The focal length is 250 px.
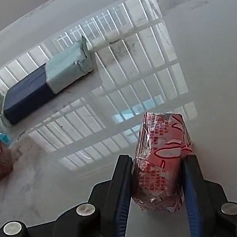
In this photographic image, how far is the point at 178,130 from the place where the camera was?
11.6 cm

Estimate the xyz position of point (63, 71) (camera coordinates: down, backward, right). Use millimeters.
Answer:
(-44, -229, -53)

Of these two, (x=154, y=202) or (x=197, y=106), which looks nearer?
(x=154, y=202)

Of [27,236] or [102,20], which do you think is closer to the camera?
[27,236]

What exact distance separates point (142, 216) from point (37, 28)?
406mm

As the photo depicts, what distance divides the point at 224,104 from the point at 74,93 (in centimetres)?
13.8

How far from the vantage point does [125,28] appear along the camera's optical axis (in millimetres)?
272

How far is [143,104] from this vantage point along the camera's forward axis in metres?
0.18

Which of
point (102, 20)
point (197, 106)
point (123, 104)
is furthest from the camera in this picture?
point (102, 20)

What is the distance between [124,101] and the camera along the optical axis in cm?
19.3

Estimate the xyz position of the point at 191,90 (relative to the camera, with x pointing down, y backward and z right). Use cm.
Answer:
(-2.0, -16.9, 5.2)

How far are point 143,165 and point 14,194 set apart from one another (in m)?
0.13

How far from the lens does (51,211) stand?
0.16 metres

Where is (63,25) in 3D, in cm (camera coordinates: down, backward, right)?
(-14.7, -37.0, -9.2)

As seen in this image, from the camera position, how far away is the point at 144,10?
0.28 meters

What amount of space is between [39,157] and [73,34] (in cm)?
19.8

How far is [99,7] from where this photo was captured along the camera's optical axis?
0.35m

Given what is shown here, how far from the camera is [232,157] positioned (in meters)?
0.12

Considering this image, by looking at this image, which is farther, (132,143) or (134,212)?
(132,143)

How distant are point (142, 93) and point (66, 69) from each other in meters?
0.09

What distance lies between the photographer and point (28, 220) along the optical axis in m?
0.16

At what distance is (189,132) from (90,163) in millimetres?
71

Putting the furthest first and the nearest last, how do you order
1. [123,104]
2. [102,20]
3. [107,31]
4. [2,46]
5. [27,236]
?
[2,46] → [102,20] → [107,31] → [123,104] → [27,236]
